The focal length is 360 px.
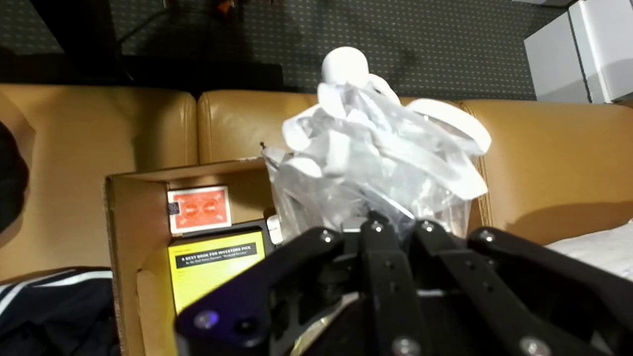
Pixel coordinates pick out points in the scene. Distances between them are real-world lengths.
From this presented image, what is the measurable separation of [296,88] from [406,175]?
3.646ft

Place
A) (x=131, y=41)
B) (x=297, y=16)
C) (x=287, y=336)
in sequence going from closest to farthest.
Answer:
(x=287, y=336)
(x=131, y=41)
(x=297, y=16)

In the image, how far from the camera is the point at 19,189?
485mm

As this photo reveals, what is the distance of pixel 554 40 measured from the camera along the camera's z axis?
4.872 ft

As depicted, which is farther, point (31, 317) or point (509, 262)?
point (31, 317)

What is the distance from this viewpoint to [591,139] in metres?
0.91

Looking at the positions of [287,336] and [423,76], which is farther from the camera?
[423,76]

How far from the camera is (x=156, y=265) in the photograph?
0.47 metres

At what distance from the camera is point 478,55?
151.7 centimetres

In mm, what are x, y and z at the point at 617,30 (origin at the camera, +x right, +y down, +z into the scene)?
(1033, -512, 1255)

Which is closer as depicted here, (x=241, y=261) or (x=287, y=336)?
(x=287, y=336)

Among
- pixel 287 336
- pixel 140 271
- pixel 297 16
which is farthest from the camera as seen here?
pixel 297 16

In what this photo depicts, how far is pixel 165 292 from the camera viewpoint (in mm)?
497

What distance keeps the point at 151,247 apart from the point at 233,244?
0.462ft

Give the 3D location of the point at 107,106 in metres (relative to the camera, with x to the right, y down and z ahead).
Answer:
(-0.349, -0.119, 0.599)

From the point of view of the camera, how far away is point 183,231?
0.57m

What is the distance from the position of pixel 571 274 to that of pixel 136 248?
0.40 metres

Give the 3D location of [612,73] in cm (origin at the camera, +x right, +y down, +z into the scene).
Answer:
(102.7, -36.8, 126.8)

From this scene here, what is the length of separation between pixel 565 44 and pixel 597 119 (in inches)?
26.72

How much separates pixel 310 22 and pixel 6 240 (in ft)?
3.56

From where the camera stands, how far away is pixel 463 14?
153.1 cm

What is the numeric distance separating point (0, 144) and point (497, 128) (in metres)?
0.89

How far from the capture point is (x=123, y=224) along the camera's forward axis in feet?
1.19
